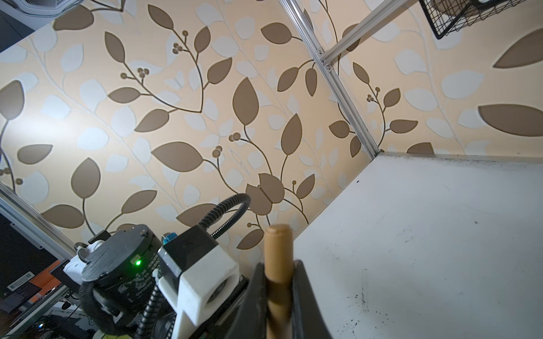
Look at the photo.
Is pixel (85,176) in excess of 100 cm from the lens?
No

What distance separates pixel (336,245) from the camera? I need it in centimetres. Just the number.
55.4

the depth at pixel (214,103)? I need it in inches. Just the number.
26.1

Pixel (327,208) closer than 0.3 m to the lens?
No

